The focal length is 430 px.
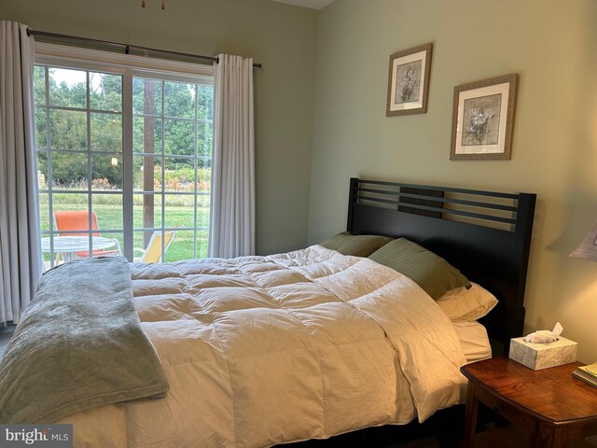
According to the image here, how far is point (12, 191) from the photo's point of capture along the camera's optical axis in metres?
3.08

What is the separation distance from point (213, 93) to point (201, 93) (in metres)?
0.11

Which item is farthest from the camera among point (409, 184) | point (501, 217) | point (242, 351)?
point (409, 184)

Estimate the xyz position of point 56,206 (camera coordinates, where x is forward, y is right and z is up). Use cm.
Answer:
(338, -191, 14)

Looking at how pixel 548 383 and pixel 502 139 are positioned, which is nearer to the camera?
pixel 548 383

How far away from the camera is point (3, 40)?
295cm

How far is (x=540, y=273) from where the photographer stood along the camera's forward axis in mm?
2041

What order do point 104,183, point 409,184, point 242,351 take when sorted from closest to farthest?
point 242,351, point 409,184, point 104,183

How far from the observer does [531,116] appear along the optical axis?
2084mm

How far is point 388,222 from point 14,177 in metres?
2.68

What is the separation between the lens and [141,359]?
1453 millimetres

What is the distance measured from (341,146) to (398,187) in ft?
2.90

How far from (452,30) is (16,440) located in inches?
110

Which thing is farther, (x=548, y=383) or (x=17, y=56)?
(x=17, y=56)

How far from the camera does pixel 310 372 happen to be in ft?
5.49

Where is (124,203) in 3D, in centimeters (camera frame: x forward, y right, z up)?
(354, -144, 17)

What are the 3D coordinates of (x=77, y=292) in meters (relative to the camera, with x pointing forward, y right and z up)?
(1.96, -1.01, -0.31)

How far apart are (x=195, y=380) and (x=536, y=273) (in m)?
1.63

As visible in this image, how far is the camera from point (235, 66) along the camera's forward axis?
11.9 feet

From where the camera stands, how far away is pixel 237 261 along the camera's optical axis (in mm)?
2848

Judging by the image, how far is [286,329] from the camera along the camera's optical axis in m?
1.76

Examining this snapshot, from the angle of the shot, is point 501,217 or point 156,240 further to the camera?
point 156,240

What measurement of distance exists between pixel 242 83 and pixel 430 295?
8.12 feet
